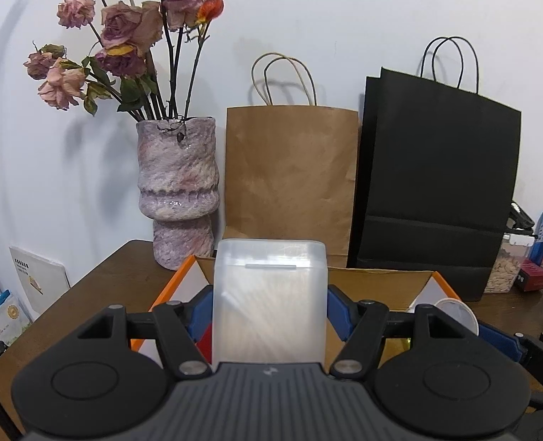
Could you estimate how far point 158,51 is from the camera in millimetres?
402

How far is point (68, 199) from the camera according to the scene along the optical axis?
0.555m

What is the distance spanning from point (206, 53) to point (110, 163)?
31.2 centimetres

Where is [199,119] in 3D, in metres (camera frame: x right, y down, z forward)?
(-0.102, -0.144, 0.348)

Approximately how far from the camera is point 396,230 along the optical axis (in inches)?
13.56

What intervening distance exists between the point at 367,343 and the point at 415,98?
336mm

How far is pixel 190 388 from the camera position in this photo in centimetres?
5.0

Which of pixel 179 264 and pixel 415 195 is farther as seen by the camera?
pixel 179 264

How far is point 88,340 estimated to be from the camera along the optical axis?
0.060 meters

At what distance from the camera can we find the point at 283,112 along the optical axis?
14.77 inches

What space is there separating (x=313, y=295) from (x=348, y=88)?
1.256 ft

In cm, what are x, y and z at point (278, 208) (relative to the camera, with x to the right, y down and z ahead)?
(1.1, -1.8, 40.4)

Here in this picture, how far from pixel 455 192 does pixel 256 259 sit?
1.075ft

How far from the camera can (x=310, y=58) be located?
383mm

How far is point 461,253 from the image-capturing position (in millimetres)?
335

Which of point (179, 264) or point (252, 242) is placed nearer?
point (252, 242)

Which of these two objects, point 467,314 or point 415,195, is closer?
point 467,314

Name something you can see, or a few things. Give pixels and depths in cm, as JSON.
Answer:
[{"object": "brown paper bag", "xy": [291, 179], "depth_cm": 39.0}, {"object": "frosted translucent plastic box", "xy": [270, 301], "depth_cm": 12.8}, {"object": "black paper bag", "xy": [437, 186], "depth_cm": 31.6}, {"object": "open cardboard box", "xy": [376, 276], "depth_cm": 32.2}, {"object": "marbled vase", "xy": [179, 194], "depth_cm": 36.7}]
